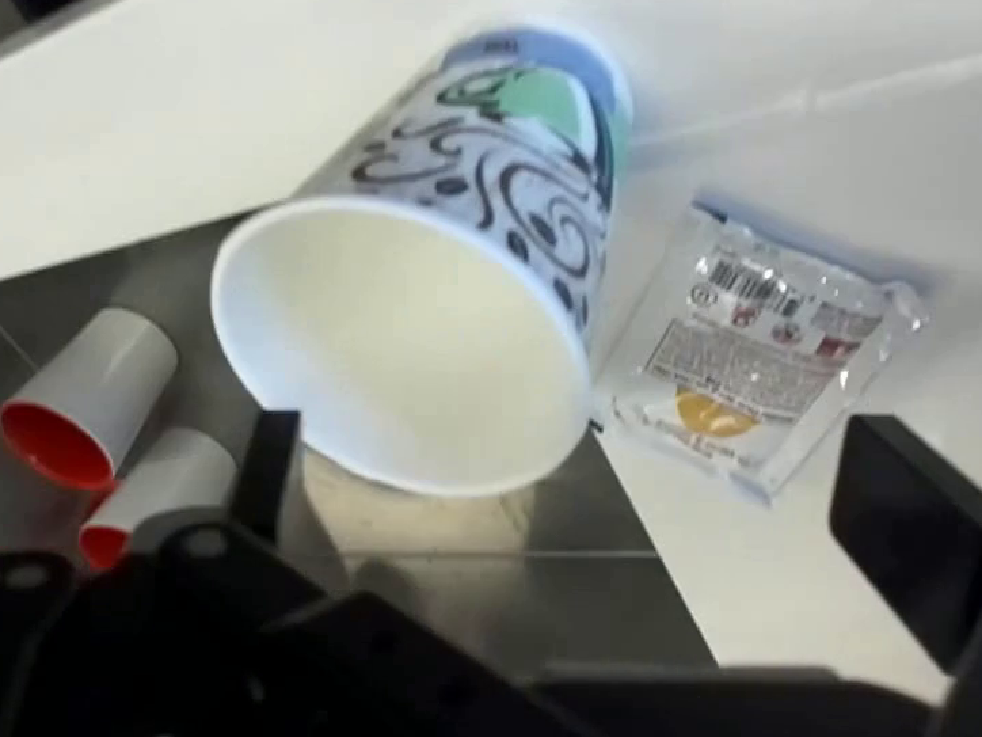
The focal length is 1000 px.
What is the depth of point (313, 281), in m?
0.219
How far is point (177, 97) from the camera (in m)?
0.338
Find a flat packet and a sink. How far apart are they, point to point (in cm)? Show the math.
Flat packet: at (752, 354), depth: about 30.9 cm
Sink: at (590, 592), depth: about 71.1 cm
Difference across the image: about 17.8 cm
Depth difference = 71.1 - 30.9 = 40.2 cm
Total distance = sqrt(difference across the image^2 + depth difference^2) = sqrt(17.8^2 + 40.2^2) = 44.0 cm
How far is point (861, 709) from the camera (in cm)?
9.1
